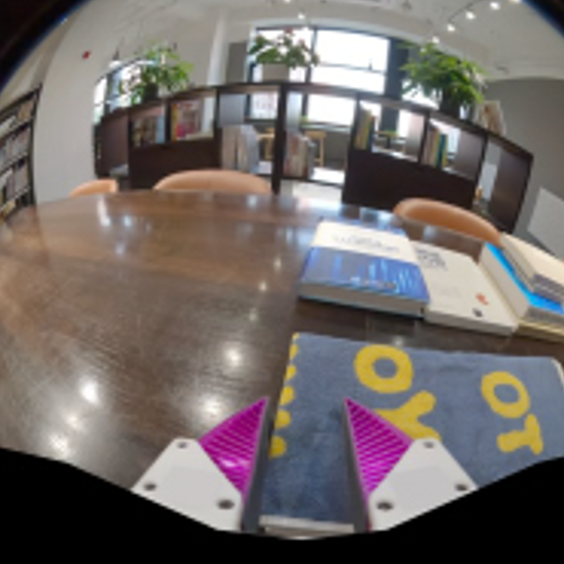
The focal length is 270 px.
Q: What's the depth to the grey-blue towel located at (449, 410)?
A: The grey-blue towel located at (449, 410) sits about 17.4 cm away.
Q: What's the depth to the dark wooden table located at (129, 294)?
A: The dark wooden table located at (129, 294) sits about 30.4 cm away.
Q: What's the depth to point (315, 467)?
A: Point (315, 467) sits about 14.3 cm away.
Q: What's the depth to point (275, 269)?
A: Point (275, 269) sits about 36.1 cm away.
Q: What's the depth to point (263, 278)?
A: Point (263, 278) sits about 34.2 cm away.
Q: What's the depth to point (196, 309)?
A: Point (196, 309) sits about 28.9 cm away.
